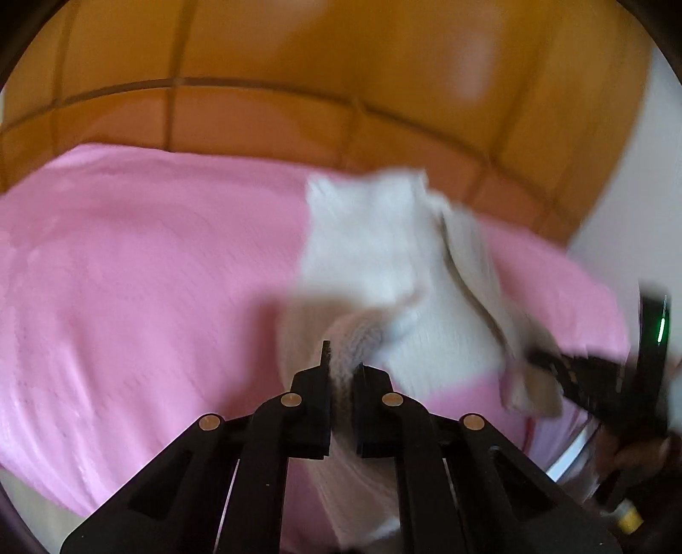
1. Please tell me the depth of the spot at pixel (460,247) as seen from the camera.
0.298 meters
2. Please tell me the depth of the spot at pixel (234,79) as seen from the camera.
0.360 meters
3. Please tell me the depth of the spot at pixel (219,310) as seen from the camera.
0.181 meters
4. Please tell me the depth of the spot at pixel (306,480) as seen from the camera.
0.118 meters
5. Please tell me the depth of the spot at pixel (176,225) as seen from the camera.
0.233 meters
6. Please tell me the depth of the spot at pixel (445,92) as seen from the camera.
0.422 meters
